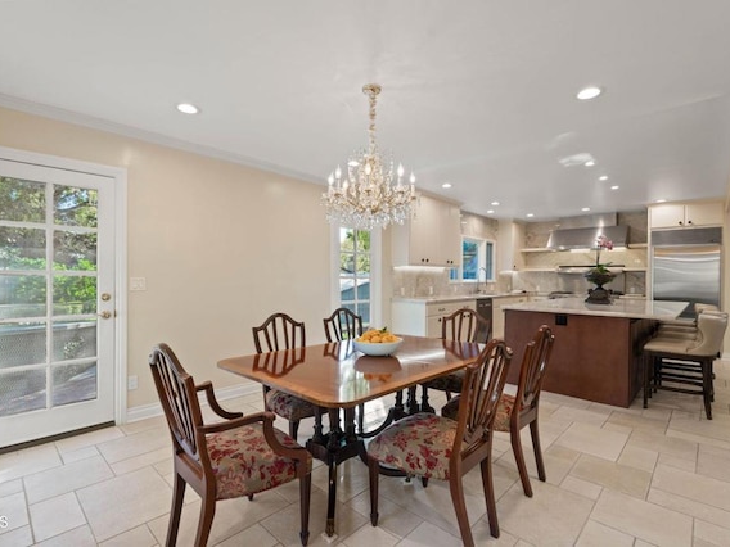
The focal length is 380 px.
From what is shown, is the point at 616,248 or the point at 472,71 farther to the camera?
the point at 616,248

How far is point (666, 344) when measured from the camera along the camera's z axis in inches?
141

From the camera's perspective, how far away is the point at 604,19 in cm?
176

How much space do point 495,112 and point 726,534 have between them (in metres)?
2.68

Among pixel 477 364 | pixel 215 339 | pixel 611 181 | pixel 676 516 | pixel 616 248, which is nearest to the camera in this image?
pixel 477 364

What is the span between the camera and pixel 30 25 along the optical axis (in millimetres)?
1828

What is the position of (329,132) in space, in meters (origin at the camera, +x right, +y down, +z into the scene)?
(-0.29, -1.15, 3.13)

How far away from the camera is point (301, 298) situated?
4.33 metres

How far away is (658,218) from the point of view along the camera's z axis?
19.5 ft

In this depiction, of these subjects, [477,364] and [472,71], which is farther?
[472,71]

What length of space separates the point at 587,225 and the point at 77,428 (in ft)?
26.2

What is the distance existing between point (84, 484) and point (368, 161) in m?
2.63

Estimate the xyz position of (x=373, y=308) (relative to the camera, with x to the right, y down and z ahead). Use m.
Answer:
(0.11, 0.49, 5.30)

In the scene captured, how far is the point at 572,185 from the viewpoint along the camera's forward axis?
4896mm

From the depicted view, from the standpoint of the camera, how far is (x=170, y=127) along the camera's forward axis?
10.00 feet

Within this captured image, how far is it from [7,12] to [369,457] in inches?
105

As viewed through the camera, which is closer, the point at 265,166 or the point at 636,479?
the point at 636,479

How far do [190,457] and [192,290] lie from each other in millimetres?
2152

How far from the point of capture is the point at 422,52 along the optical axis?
201 centimetres

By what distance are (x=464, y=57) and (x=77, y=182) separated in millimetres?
2877

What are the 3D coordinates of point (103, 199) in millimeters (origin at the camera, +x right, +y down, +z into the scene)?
(-2066, -583, 3006)

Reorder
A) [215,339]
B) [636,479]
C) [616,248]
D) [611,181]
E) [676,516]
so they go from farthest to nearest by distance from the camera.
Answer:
[616,248], [611,181], [215,339], [636,479], [676,516]

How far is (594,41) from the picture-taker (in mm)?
1911
